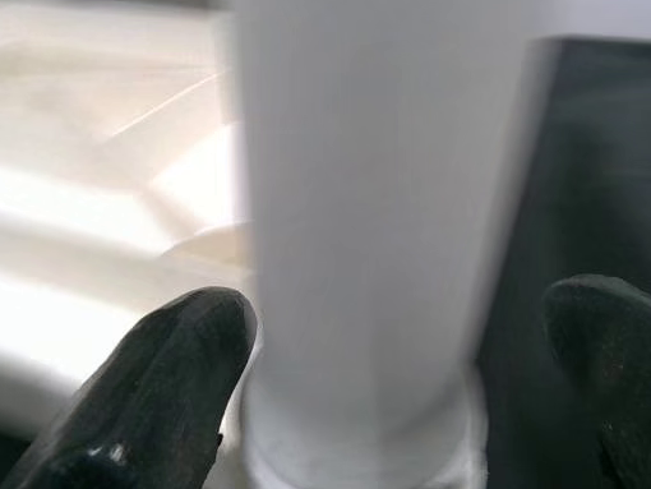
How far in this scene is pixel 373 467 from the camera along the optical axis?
90 millimetres

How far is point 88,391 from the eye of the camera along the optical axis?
6.6 centimetres

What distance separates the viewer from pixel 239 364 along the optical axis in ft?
0.288

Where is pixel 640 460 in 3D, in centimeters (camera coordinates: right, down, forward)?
(4.4, 3.0, 6.9)

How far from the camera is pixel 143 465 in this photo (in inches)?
2.44

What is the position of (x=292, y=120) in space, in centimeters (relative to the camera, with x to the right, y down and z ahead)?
(-0.4, -1.5, 6.2)

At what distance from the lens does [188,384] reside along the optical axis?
73 millimetres

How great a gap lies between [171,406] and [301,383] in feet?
0.094

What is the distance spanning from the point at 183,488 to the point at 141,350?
19 millimetres

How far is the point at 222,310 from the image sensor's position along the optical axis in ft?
0.285

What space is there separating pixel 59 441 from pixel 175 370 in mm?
16

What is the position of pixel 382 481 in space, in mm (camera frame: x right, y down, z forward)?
(10, 42, 91)

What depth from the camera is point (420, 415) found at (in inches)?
3.68

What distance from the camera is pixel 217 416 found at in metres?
0.080

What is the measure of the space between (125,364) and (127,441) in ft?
0.035

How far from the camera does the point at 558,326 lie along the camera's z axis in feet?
0.300
